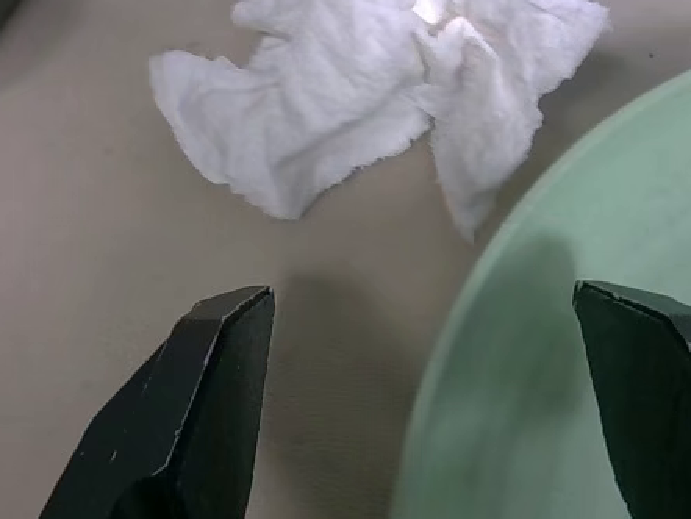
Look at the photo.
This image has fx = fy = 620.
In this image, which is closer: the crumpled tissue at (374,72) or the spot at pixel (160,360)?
Going with the spot at pixel (160,360).

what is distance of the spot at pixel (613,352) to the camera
Roughly 9.0 cm from the viewpoint.

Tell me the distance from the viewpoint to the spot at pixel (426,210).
Depth: 12.0 cm.

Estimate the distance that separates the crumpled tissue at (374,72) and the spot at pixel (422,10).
About 1.4 cm, straight-line.

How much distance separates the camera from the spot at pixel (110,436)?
Around 6.5 cm.

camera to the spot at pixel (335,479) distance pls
About 10.3 cm.

